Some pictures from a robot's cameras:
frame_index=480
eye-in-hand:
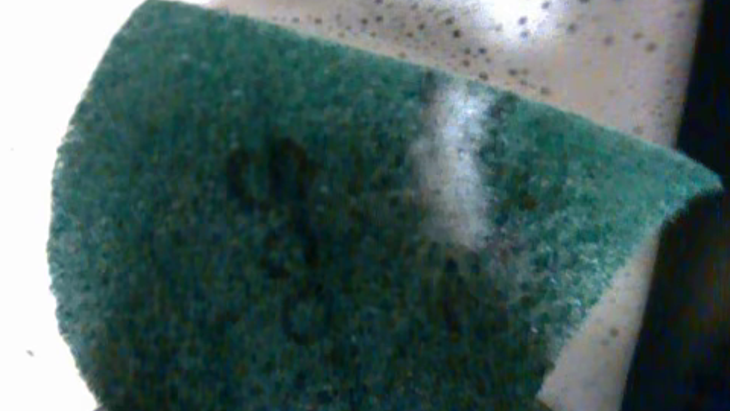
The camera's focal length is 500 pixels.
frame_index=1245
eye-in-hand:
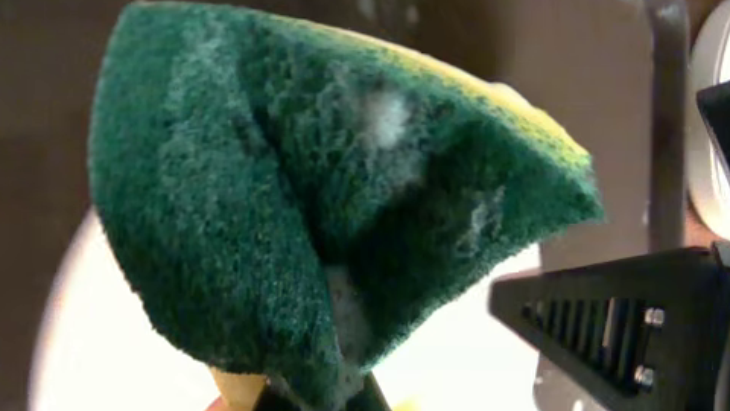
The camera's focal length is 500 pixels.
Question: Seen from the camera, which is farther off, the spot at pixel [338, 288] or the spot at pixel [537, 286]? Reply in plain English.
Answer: The spot at pixel [537, 286] sits farther back.

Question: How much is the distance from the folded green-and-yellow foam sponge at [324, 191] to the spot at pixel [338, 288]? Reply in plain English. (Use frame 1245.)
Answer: Best guess: 15 millimetres.

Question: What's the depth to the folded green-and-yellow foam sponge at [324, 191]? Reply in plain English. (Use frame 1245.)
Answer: The folded green-and-yellow foam sponge at [324, 191] sits about 75 millimetres away.

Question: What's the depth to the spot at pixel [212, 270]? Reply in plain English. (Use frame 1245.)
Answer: 71 millimetres from the camera.

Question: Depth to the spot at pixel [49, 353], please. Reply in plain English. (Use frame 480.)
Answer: 92 millimetres, roughly.

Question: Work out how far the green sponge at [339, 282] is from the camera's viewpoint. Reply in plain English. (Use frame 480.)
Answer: 65 millimetres or so.

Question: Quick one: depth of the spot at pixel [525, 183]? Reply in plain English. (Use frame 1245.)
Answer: It's about 76 millimetres away.

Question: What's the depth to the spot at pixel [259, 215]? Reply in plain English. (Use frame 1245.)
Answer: 73 millimetres from the camera.

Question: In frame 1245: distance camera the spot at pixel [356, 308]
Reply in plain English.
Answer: The spot at pixel [356, 308] sits about 77 millimetres away.

